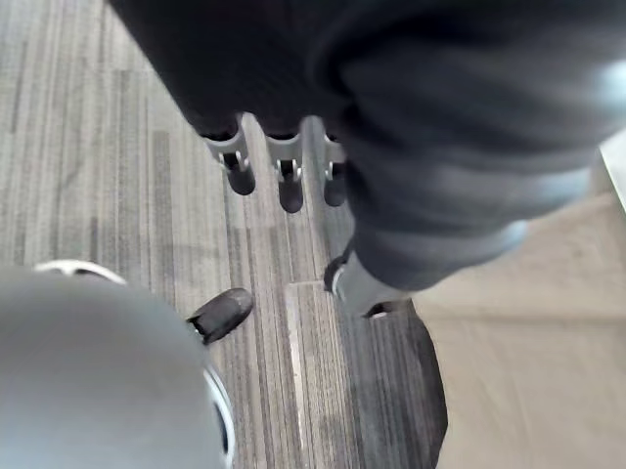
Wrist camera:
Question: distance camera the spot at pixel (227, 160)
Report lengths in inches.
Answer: ~5.8 in

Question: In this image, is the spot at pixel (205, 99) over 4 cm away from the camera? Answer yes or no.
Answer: yes

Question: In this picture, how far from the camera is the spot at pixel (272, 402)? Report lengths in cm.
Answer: ~53.0 cm

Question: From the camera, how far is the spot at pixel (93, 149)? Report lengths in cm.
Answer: ~53.3 cm

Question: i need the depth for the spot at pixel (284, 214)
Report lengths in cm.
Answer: ~60.8 cm

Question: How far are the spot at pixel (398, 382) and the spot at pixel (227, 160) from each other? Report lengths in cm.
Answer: ~59.0 cm

